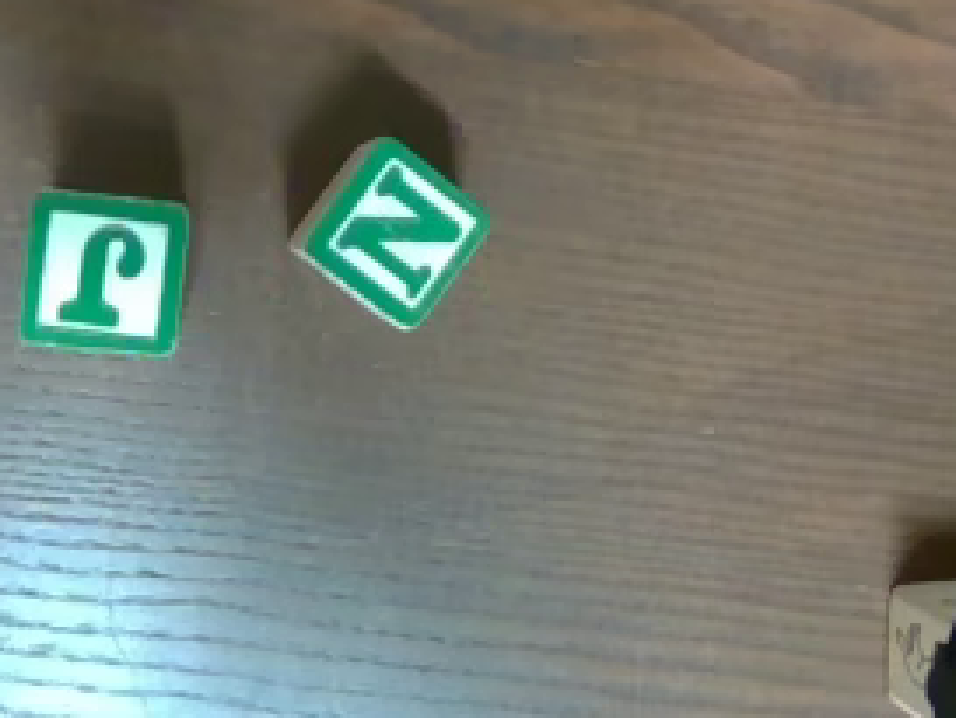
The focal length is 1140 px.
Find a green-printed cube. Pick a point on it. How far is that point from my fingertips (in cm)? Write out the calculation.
Where the fingertips would meet: at (374, 667), depth ≈ 9.5 cm
Green-printed cube: at (390, 232), depth ≈ 22.9 cm
Ahead = object depth - fingertip depth = 22.9 - 9.5 = 13.4 cm
Right of the fingertips ≈ 0.2 cm
Down from the fingertips ≈ -4.0 cm
Total distance = sqrt(ahead^2 + right^2 + down^2) = sqrt(13.4^2 + 0.2^2 + (-4.0)^2) = 14.0 cm
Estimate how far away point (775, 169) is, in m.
0.275
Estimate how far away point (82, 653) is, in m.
0.253
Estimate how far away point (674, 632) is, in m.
0.275
